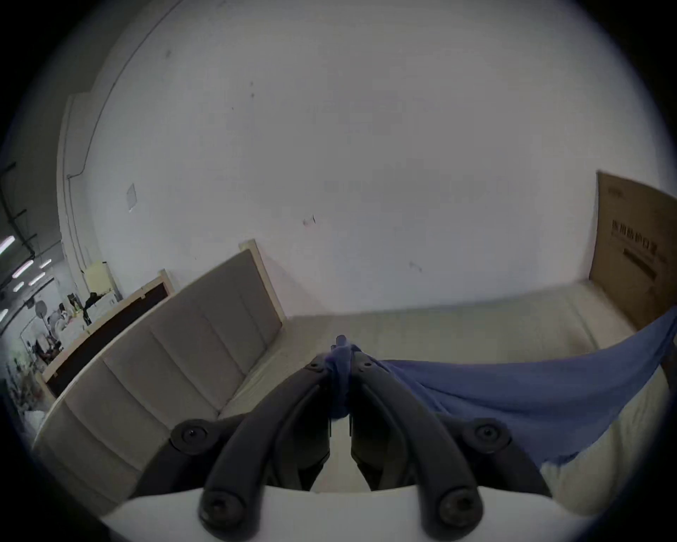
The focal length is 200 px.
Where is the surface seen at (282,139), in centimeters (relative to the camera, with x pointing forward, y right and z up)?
(56.6, -19.1, 44.7)

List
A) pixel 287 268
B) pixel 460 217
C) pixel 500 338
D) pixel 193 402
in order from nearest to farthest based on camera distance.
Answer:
pixel 193 402
pixel 500 338
pixel 460 217
pixel 287 268

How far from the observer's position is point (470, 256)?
583 millimetres

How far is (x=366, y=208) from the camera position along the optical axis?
2.004 ft

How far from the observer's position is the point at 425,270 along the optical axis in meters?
0.647

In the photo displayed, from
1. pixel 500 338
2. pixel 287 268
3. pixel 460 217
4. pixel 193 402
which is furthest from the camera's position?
pixel 287 268

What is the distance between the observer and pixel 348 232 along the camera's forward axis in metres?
0.659

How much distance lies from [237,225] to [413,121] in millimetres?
750

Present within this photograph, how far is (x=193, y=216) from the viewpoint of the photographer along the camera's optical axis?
0.798 meters

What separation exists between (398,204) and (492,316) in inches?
19.19

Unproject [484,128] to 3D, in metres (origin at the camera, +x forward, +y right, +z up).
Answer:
(0.394, 0.441, 0.434)

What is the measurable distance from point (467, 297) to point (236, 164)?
101.3cm

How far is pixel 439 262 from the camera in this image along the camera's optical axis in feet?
2.043

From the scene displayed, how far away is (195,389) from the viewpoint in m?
0.402

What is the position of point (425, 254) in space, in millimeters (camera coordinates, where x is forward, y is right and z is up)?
(625, 286, 56)

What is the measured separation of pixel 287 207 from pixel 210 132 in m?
0.512

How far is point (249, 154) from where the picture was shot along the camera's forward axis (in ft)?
2.007

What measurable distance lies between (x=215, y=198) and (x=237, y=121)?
0.339 meters

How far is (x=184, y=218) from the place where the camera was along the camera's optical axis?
2.687ft

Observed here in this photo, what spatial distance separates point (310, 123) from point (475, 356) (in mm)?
845

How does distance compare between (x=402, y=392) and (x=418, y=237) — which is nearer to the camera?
(x=402, y=392)

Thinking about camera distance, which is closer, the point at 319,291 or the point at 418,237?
the point at 418,237

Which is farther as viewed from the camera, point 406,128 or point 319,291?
point 319,291
